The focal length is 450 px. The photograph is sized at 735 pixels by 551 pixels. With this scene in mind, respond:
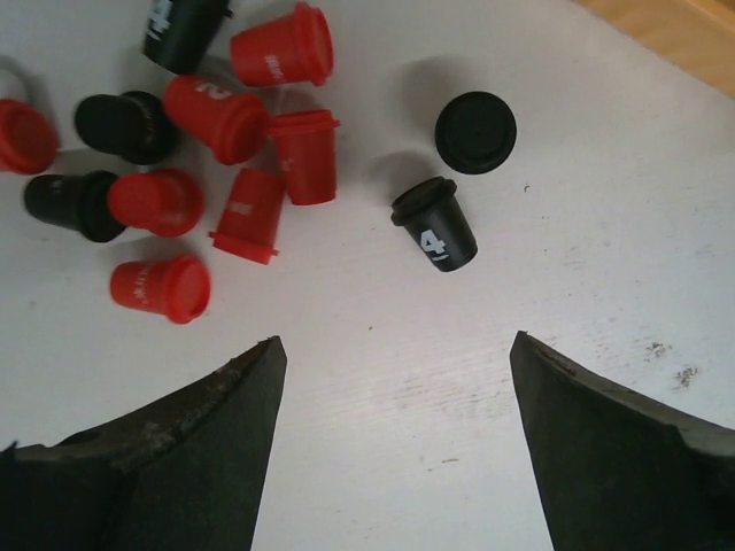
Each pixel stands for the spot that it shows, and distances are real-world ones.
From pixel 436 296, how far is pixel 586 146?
11.4cm

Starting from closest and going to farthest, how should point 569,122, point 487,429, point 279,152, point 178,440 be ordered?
point 178,440 < point 279,152 < point 569,122 < point 487,429

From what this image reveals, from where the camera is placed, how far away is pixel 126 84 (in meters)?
0.234

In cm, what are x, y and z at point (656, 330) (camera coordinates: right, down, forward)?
(16.8, 3.1, 26.0)

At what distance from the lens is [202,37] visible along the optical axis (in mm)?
213

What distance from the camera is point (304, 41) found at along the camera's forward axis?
0.201 metres

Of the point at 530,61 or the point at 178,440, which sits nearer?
the point at 178,440

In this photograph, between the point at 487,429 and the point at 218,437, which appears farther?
the point at 487,429

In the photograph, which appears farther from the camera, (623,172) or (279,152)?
(623,172)

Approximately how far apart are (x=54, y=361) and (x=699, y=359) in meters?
0.383

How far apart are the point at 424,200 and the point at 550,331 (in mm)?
113

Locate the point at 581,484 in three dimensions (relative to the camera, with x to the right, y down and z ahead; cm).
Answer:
(4.5, 4.4, 9.4)

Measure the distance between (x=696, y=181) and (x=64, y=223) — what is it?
33.3 cm

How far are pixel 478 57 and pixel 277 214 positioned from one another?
131 millimetres

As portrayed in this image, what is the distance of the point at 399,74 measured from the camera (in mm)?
233

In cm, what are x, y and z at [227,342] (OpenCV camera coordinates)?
(-8.2, 3.8, 26.3)

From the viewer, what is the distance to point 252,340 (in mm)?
262

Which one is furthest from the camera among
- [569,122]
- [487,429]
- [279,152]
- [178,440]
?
[487,429]

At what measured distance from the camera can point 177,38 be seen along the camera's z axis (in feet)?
0.679

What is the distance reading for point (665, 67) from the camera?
0.760 ft

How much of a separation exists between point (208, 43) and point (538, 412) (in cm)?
21.9

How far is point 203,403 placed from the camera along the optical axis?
96 millimetres

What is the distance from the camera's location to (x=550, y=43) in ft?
0.753
